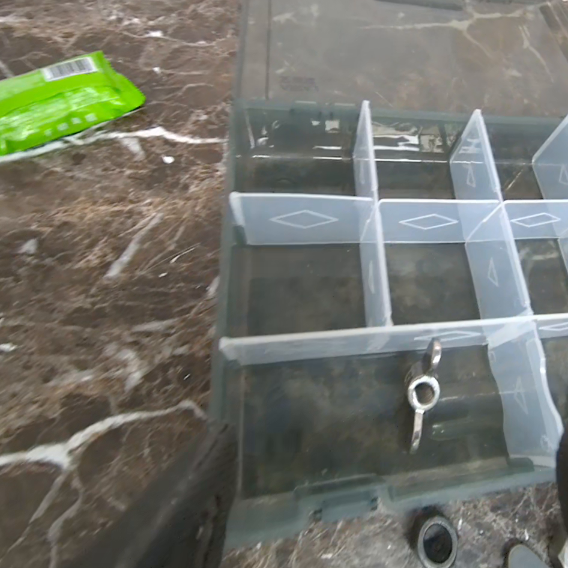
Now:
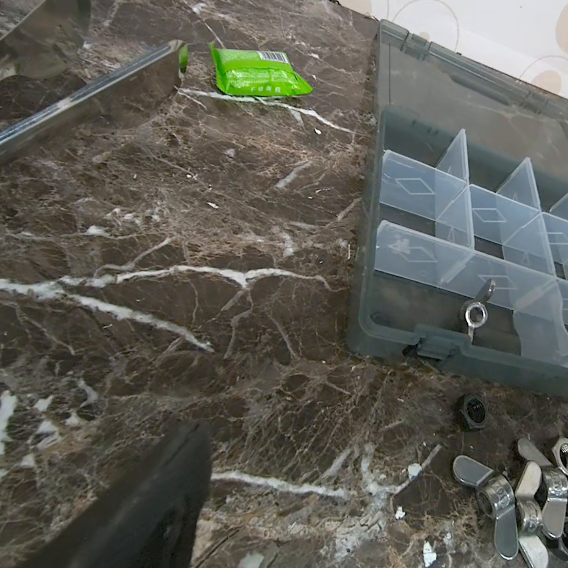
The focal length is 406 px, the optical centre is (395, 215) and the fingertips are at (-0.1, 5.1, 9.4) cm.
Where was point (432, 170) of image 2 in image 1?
[316, 198]
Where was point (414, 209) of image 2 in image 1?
[322, 239]
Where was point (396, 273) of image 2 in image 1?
[300, 359]
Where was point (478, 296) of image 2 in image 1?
[423, 362]
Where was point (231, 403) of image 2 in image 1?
out of view
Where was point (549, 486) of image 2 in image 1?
out of view
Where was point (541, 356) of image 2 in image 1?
[526, 440]
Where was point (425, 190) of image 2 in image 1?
[321, 220]
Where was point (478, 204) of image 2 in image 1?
[404, 219]
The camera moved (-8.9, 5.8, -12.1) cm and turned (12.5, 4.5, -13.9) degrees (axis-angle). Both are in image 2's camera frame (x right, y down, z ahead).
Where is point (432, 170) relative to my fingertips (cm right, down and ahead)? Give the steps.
In image 1: (316, 198)
Lens distortion: small
With the camera's turn undone = (316, 198) rotated by (-12.5, -4.5, 13.9) degrees = (277, 264)
Shift in x = 277 - 432 = -155 px
Pixels from centre = 277 - 395 = -118 px
Depth = (focal length * move right - pixels from centre * move ahead) / shift = (406 * (-8.9) - (-118) * (-12.1)) / (-155) = (-3613.4 - 1427.8) / (-155) = -5041.2 / (-155) = 32.5 cm
Right of the camera ~ 3.0 cm
Down from the camera ~ -3.3 cm
Offset = (right, down, depth) - fingertips = (3.0, -3.3, 32.5) - (-0.1, 5.1, 9.4) = (3.1, -8.4, 23.1) cm
Between the fingers? no
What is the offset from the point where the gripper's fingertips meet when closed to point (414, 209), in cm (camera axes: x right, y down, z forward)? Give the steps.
In image 1: (322, 239)
Lens distortion: small
With the camera's turn undone = (322, 239) rotated by (-12.5, -4.5, 13.9) degrees = (271, 307)
Shift in x = 271 - 414 = -143 px
Pixels from centre = 271 - 395 = -124 px
Depth = (focal length * move right - pixels from centre * move ahead) / shift = (406 * (-8.9) - (-124) * (-12.1)) / (-143) = (-3613.4 - 1500.4) / (-143) = -5113.8 / (-143) = 35.8 cm
Right of the camera = (x - centre x) * depth / focal length = (414 - 395) * 35.8 / 406 = 1.7 cm
Down from the camera = (y - centre y) * depth / focal length = (209 - 215) * 35.8 / 406 = -0.5 cm
Offset = (right, down, depth) - fingertips = (1.7, -0.5, 35.8) - (-0.1, 5.1, 9.4) = (1.8, -5.6, 26.4) cm
Between the fingers? no
